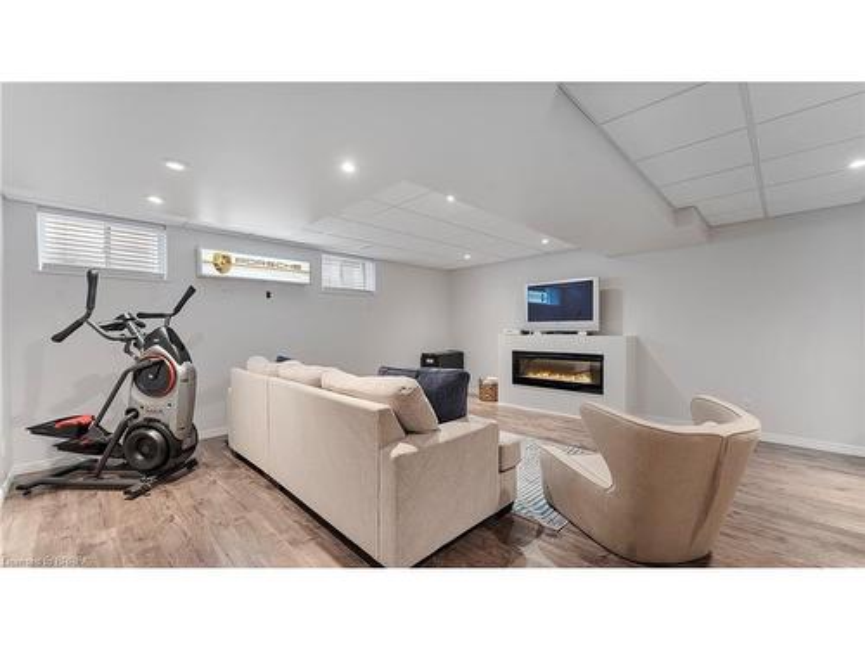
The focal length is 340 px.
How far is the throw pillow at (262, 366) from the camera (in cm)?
305.6
